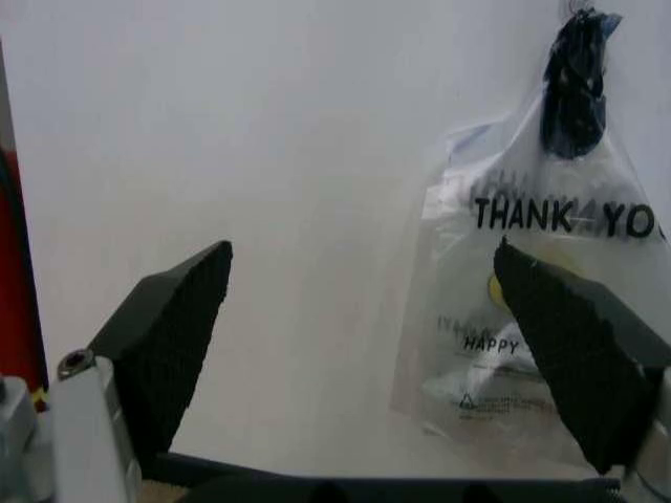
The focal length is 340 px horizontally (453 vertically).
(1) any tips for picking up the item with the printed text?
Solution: pinch the gathered dark top, lift gently
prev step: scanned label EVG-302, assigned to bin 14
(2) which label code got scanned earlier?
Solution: EVG-302
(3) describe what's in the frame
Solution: A see-through THANK YOU bag with a bunched dark top lies on a white surface between two dark gripper fingers, with something red at the left edge.
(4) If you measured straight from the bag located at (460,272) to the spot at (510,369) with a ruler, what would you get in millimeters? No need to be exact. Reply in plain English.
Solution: The distance is about 123 millimetres.
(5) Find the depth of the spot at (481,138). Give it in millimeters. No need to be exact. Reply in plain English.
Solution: That's 444 millimetres.
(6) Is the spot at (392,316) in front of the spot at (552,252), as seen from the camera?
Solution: No.
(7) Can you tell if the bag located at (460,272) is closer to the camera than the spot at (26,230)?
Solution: Yes.
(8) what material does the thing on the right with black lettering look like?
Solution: thin clear plastic
